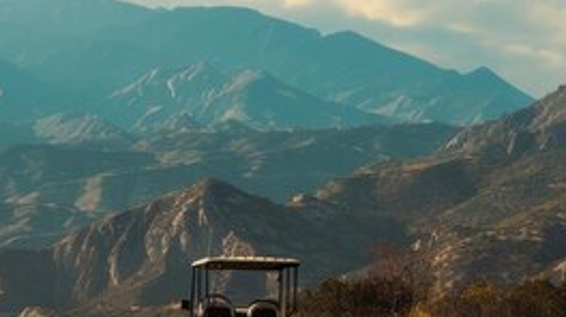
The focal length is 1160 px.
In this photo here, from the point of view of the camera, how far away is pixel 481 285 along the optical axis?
59.0 metres

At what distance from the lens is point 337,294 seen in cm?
5018

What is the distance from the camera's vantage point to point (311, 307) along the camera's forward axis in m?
50.4

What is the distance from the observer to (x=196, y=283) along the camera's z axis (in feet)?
83.8

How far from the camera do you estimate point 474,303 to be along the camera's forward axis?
50.5 m

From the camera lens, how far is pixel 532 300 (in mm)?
53498

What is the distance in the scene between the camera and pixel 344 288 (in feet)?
166
